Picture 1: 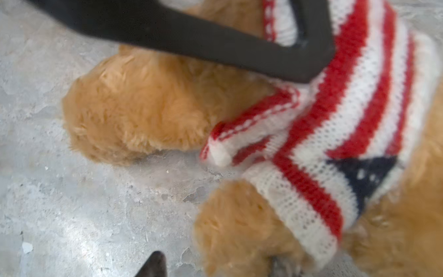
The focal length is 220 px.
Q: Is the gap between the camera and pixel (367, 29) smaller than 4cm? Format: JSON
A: {"answer": false}
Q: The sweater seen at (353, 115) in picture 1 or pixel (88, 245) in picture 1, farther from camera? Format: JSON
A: {"answer": "pixel (88, 245) in picture 1"}
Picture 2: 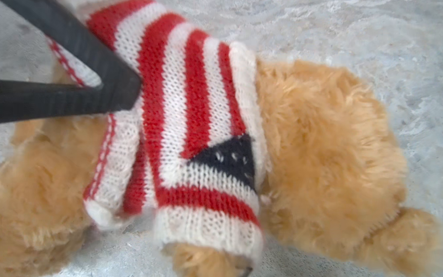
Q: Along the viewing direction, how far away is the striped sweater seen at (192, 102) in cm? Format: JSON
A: {"answer_cm": 9.7}
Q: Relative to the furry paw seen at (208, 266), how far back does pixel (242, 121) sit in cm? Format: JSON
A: {"answer_cm": 3.3}
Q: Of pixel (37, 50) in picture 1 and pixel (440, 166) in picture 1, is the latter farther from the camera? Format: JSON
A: {"answer": false}
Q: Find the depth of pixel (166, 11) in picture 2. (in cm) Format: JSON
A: {"answer_cm": 11.4}
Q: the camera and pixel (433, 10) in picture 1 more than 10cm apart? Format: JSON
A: {"answer": true}
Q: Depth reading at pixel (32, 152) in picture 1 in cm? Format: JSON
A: {"answer_cm": 18.1}
